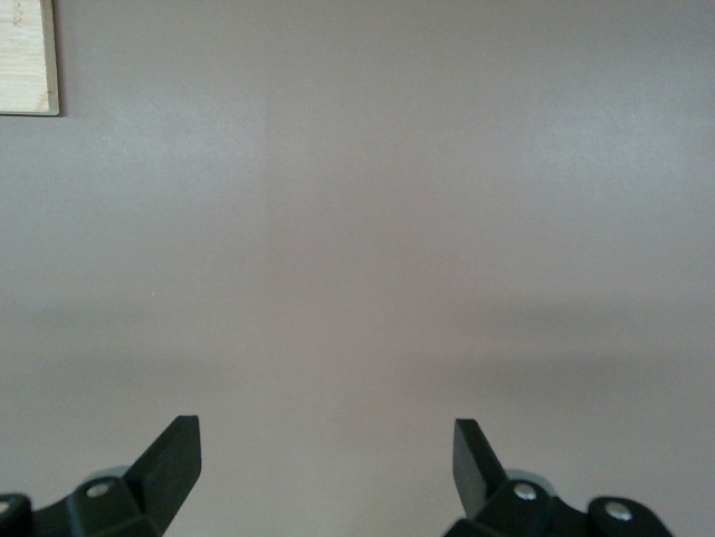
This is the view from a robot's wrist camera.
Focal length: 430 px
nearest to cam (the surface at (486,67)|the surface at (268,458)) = The surface at (486,67)
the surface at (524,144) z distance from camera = 19.0 inches
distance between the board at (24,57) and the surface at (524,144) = 21.9 inches
